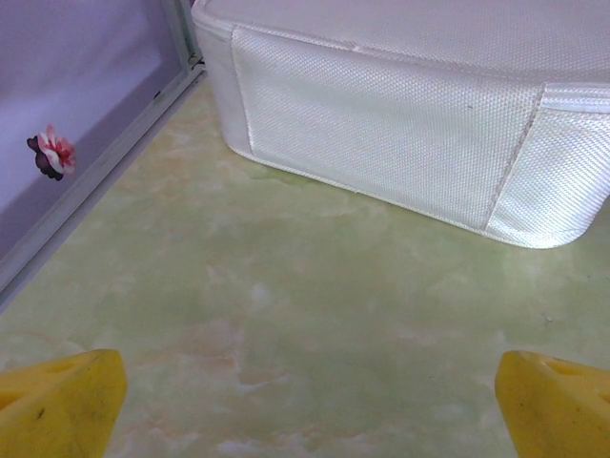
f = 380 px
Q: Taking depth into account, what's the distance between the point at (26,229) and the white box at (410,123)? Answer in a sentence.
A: The actual distance between the point at (26,229) and the white box at (410,123) is close to 29.8 cm.
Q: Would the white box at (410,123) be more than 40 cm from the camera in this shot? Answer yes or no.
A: no
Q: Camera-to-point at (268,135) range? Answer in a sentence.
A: The point at (268,135) lies at roughly 23.7 cm from the camera.
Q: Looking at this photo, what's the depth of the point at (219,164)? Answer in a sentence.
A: The range from the camera to the point at (219,164) is 26.7 cm.
